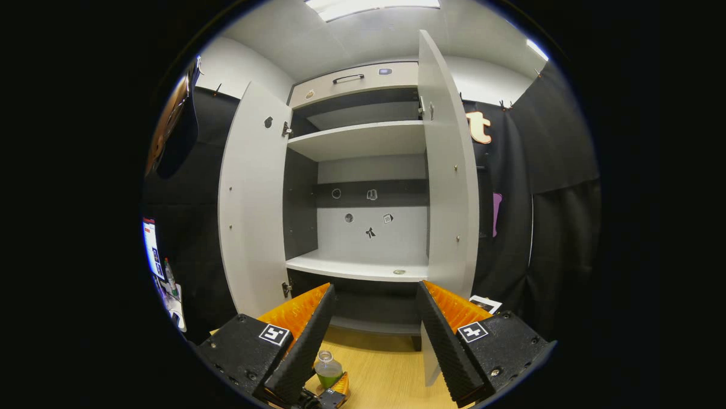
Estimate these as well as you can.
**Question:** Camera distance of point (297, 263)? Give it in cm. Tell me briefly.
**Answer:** 58.6 centimetres from the camera.

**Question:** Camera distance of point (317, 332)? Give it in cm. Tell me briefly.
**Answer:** 8.4 centimetres from the camera.

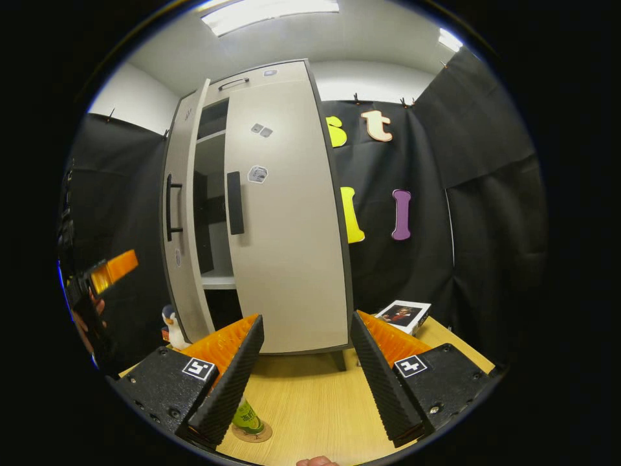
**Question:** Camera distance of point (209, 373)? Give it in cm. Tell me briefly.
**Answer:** 5.3 centimetres from the camera.

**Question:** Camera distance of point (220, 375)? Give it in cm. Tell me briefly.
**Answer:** 6.0 centimetres from the camera.

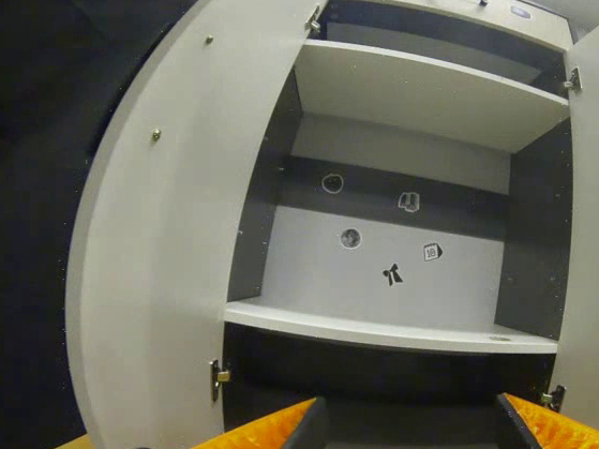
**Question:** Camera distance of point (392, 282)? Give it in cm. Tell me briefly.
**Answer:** 64.9 centimetres from the camera.

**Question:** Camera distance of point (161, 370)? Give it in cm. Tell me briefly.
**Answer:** 24.4 centimetres from the camera.

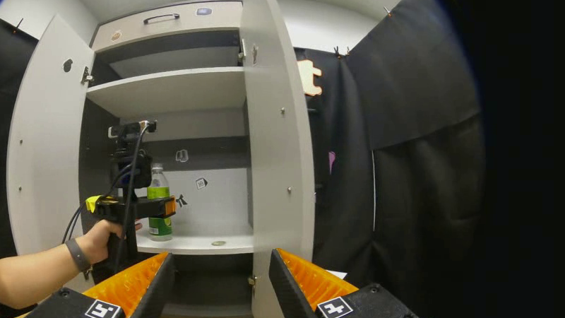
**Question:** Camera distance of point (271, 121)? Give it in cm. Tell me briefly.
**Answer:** 29.7 centimetres from the camera.

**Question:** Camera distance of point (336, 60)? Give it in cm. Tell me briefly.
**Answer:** 112.2 centimetres from the camera.

